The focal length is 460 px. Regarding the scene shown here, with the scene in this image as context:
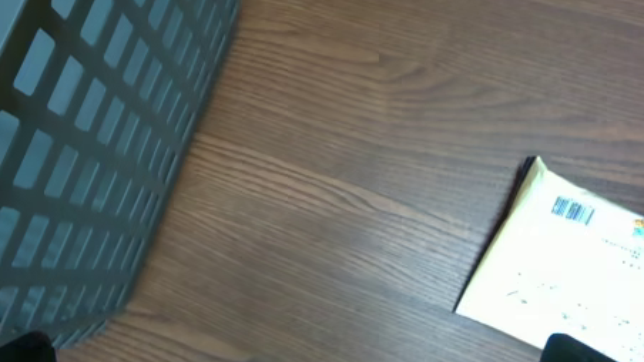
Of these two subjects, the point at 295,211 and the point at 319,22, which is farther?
the point at 319,22

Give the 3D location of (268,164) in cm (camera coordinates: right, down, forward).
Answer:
(-4.8, -1.4, 40.9)

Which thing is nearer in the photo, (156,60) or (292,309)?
(156,60)

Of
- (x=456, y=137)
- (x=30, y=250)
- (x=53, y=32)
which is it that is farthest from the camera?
(x=456, y=137)

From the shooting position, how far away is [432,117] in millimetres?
410

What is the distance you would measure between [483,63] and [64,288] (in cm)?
37.2

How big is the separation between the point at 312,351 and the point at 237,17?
29.9 centimetres

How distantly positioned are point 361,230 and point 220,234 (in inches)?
4.78

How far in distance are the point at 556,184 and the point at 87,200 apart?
33.4 cm

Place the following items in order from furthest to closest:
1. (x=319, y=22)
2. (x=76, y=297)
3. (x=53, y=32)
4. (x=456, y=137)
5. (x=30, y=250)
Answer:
(x=319, y=22), (x=456, y=137), (x=76, y=297), (x=30, y=250), (x=53, y=32)

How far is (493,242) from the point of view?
1.235 ft

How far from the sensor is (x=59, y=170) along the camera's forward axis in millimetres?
216

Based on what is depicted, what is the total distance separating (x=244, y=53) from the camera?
436mm

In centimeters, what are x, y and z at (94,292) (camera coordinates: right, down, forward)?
(-15.3, 7.5, 29.9)

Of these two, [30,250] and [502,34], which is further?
[502,34]

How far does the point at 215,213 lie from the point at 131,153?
0.129m

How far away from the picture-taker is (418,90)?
1.368 feet

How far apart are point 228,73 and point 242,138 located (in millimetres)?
67

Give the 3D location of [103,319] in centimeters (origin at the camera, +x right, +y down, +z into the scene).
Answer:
(-16.3, 10.3, 33.0)

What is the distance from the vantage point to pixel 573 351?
0.084m

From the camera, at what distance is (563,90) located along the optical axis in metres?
0.409

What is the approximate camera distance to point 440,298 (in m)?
0.374

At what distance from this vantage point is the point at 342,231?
0.391m
